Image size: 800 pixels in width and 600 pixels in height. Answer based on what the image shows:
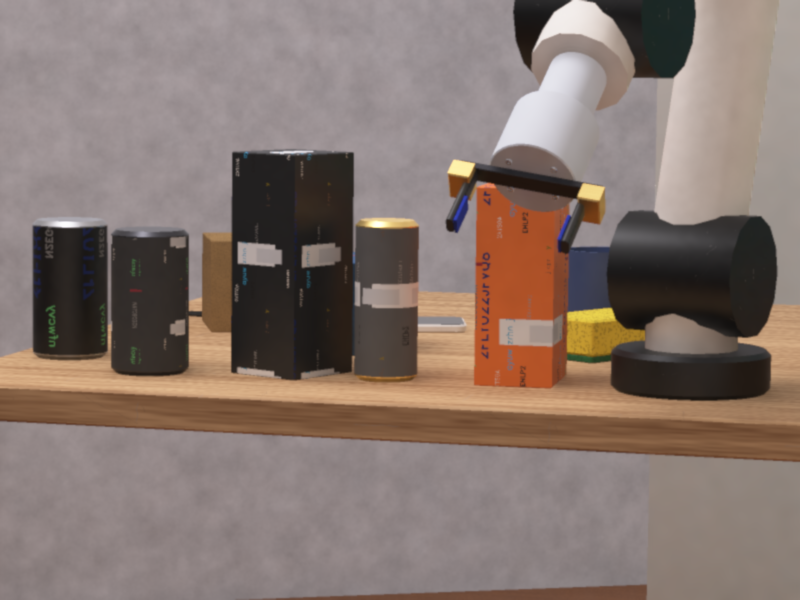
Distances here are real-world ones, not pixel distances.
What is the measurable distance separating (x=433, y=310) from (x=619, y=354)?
0.63 metres

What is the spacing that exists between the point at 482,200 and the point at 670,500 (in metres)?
1.39

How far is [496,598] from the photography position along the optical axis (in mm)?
5110

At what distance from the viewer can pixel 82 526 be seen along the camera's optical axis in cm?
499.5

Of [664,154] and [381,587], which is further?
[381,587]

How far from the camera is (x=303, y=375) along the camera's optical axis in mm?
2213

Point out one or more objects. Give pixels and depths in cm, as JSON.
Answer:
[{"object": "can", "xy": [149, 301], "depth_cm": 221.0}]

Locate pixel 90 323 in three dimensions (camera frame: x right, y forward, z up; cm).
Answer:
(-27.2, 232.1, -2.1)

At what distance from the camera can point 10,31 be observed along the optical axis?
4.87 metres

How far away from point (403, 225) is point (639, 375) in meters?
0.23

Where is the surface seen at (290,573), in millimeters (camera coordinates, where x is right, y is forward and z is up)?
(-211, 5093, -527)

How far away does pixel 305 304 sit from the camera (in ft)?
7.25

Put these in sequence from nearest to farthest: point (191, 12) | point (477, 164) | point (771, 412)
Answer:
point (477, 164) < point (771, 412) < point (191, 12)

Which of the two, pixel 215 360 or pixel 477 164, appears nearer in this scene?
pixel 477 164

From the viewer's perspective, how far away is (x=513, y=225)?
2167 millimetres

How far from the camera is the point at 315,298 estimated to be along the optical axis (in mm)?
2218

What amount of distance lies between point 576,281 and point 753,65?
381 mm

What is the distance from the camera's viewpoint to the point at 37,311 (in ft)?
7.63
